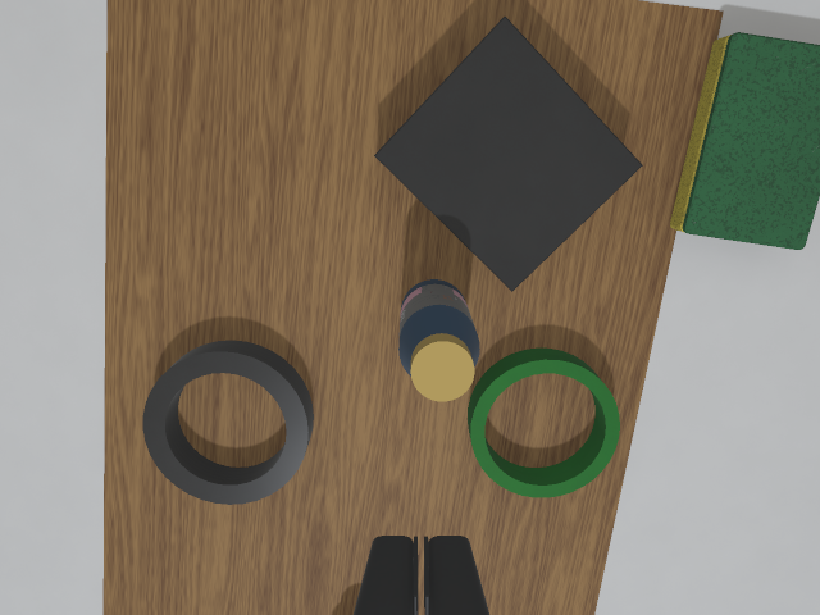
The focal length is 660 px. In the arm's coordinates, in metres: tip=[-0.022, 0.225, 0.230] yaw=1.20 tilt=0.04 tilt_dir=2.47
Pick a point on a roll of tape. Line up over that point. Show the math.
Roll of tape: at (560, 472)
Where the gripper would land: (412, 270)
Gap right in the image ~ 0.097 m
Gap up in the image ~ -0.133 m
Image right, in the arm's axes = (cos(yaw), sin(yaw)) = (cos(1.20), sin(1.20)) = (0.362, 0.932)
Image up, in the arm's axes = (-sin(yaw), cos(yaw)) = (-0.932, 0.362)
Move = gap right * image right + gap up * image up = 0.097 * (0.362, 0.932) + (-0.133) * (-0.932, 0.362) = (0.159, 0.042) m
New position = tip + move = (-0.022, 0.225) + (0.159, 0.042) = (0.137, 0.267) m
Length of the move = sqrt(0.159**2 + 0.042**2) = 0.164 m
Already lined up (within 0.02 m)? 0.164 >= 0.02, so no
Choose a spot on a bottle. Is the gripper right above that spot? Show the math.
Bottle: at (438, 340)
Where the gripper would land: (412, 270)
Gap right in the image ~ 0.012 m
Gap up in the image ~ -0.011 m
Image right, in the arm's axes = (cos(yaw), sin(yaw)) = (cos(1.20), sin(1.20)) = (0.362, 0.932)
Image up, in the arm's axes = (-sin(yaw), cos(yaw)) = (-0.932, 0.362)
Move = gap right * image right + gap up * image up = 0.012 * (0.362, 0.932) + (-0.011) * (-0.932, 0.362) = (0.015, 0.007) m
New position = tip + move = (-0.022, 0.225) + (0.015, 0.007) = (-0.007, 0.232) m
Length of the move = sqrt(0.015**2 + 0.007**2) = 0.017 m
Lined up (within 0.02 m)? 0.017 < 0.02, so yes
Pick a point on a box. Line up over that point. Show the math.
Box: at (508, 155)
Where the gripper would land: (412, 270)
Gap right in the image ~ 0.052 m
Gap up in the image ~ 0.071 m
Image right, in the arm's axes = (cos(yaw), sin(yaw)) = (cos(1.20), sin(1.20)) = (0.362, 0.932)
Image up, in the arm's axes = (-sin(yaw), cos(yaw)) = (-0.932, 0.362)
Move = gap right * image right + gap up * image up = 0.052 * (0.362, 0.932) + 0.071 * (-0.932, 0.362) = (-0.047, 0.074) m
New position = tip + move = (-0.022, 0.225) + (-0.047, 0.074) = (-0.069, 0.299) m
Length of the move = sqrt((-0.047)**2 + 0.074**2) = 0.088 m
Already lined up (within 0.02 m)? 0.088 >= 0.02, so no
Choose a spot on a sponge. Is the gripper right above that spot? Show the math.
Sponge: at (754, 145)
Where the gripper would land: (412, 270)
Gap right in the image ~ 0.192 m
Gap up in the image ~ 0.075 m
Image right, in the arm's axes = (cos(yaw), sin(yaw)) = (cos(1.20), sin(1.20)) = (0.362, 0.932)
Image up, in the arm's axes = (-sin(yaw), cos(yaw)) = (-0.932, 0.362)
Move = gap right * image right + gap up * image up = 0.192 * (0.362, 0.932) + 0.075 * (-0.932, 0.362) = (0.000, 0.206) m
New position = tip + move = (-0.022, 0.225) + (0.000, 0.206) = (-0.022, 0.431) m
Length of the move = sqrt(0.000**2 + 0.206**2) = 0.206 m
Lined up (within 0.02 m)? 0.206 >= 0.02, so no
